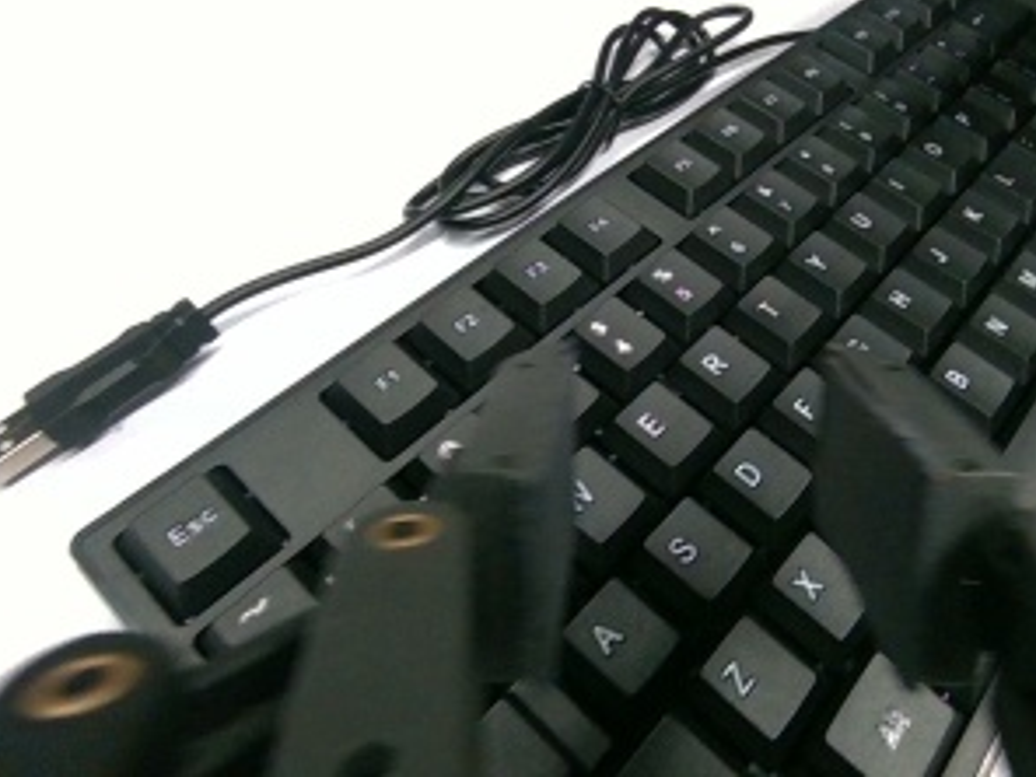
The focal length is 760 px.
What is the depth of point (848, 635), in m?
0.118
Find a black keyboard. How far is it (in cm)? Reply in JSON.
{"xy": [960, 194], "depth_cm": 19.2}
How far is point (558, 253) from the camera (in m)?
0.164
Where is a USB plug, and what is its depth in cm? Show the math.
Position in the image: (96, 390)
Endpoints: (74, 366), (111, 425)
Size in the image = sqrt((111 - 74)^2 + (425 - 366)^2) = 70 px
Physical size ≈ 1.3 cm
Distance = focal length * physical size / size in the image = 760 * 1.3 / 70 = 14.1 cm
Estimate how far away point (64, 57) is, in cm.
21.7
